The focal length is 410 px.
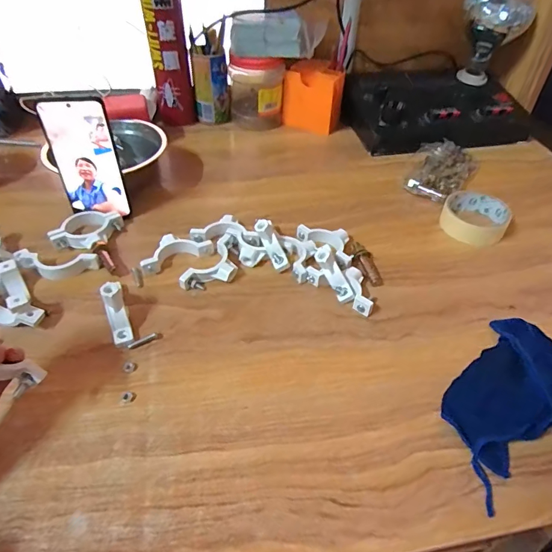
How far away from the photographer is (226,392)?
0.389 m

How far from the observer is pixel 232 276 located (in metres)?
0.488

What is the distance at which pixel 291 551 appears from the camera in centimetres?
29.9

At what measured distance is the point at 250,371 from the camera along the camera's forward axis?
40.6 centimetres

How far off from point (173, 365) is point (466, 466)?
0.281m

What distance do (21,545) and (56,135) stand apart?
420 millimetres

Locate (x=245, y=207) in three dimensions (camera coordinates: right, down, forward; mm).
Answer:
(-43, -100, 608)

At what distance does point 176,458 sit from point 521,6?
885mm

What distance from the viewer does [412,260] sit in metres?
0.531

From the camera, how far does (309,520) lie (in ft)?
1.023

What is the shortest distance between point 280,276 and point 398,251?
167mm

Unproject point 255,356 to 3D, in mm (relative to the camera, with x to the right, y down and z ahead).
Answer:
(-20, 82, 420)

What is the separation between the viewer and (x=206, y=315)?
0.459 m

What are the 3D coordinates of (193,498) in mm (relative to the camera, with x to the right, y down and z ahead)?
(-65, 177, 324)

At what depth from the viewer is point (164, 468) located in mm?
340

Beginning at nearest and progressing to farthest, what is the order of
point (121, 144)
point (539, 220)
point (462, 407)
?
point (462, 407) < point (539, 220) < point (121, 144)

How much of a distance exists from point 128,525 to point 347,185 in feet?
1.736

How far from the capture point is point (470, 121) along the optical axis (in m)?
0.724

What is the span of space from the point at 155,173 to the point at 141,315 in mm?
292

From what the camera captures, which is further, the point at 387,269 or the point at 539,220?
the point at 539,220

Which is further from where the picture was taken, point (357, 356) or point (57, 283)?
point (57, 283)

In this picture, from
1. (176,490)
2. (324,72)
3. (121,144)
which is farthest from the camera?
(324,72)

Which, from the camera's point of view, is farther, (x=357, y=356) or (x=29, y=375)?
(x=357, y=356)
